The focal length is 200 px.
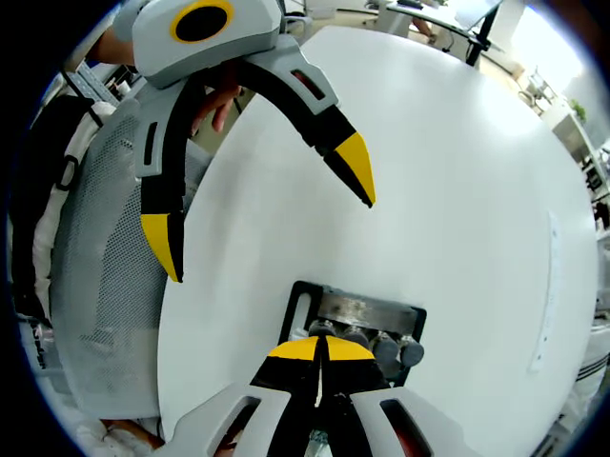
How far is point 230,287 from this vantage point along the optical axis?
0.658 ft

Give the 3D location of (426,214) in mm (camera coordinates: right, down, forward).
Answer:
(128, -32, 205)

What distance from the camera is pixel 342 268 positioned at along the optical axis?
0.199m

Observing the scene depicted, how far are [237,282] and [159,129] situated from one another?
0.541 feet

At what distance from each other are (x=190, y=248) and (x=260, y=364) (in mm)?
155

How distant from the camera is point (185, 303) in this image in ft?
0.653

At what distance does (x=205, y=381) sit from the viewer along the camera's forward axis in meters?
0.179

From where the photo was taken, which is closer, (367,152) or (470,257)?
(367,152)

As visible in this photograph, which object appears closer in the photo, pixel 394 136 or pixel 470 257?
pixel 470 257

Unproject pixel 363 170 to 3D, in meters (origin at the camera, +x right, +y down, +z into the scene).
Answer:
(0.032, -0.046, 0.121)

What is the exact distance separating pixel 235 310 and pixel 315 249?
4.21 inches

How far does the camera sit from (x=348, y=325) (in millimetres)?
145

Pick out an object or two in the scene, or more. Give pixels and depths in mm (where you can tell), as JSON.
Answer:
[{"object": "grey mesh chair", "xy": [110, 286]}, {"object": "row carry grey stoppers", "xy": [406, 352], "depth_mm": 120}, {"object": "vise", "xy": [367, 309], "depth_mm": 147}]

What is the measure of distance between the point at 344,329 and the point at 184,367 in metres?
0.213

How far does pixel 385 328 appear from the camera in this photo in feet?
0.464

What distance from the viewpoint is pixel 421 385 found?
16.6 cm

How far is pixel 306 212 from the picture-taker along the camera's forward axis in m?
0.212
